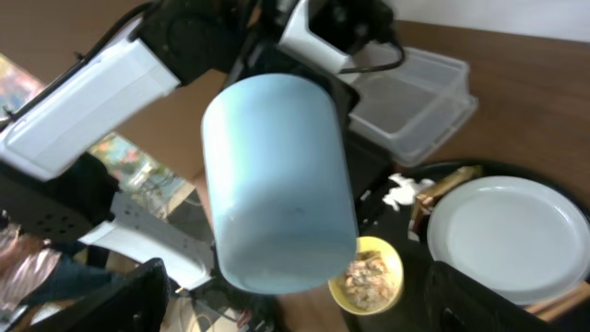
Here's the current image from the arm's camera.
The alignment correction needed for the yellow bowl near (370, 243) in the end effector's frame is 12.8 centimeters to the right and 25.7 centimeters down.
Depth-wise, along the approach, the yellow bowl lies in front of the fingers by 33.0 centimeters.
